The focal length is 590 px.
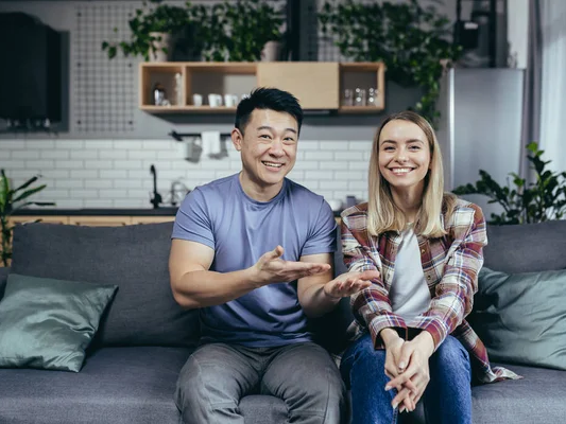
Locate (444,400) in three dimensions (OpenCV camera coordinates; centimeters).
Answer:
(42, 49, 154)

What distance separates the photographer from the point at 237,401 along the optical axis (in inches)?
63.4

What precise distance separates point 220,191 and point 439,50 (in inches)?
140

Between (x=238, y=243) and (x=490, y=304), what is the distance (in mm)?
890

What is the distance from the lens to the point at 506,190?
302 cm

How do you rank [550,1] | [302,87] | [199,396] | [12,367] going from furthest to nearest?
1. [302,87]
2. [550,1]
3. [12,367]
4. [199,396]

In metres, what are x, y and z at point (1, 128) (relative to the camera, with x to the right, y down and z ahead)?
(-2.41, -0.71, 5.06)

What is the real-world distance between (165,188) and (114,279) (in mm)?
2896

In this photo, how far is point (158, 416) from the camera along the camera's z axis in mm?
1674

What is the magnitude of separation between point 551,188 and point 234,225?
5.75 feet

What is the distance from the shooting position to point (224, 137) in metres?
5.04

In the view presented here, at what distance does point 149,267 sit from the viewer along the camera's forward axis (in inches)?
86.8

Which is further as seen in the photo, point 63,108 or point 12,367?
point 63,108

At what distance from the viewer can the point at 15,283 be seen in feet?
6.87

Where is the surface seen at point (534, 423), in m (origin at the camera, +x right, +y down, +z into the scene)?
(0.72, 0.60, 1.68)

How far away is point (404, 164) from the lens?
1.81 meters

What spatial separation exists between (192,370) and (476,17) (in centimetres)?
437

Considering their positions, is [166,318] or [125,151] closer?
[166,318]

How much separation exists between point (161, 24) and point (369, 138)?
6.42 ft

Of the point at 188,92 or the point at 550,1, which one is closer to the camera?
the point at 550,1

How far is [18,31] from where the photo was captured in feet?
15.5

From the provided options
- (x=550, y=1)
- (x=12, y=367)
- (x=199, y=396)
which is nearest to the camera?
(x=199, y=396)

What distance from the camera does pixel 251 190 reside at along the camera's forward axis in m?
1.89
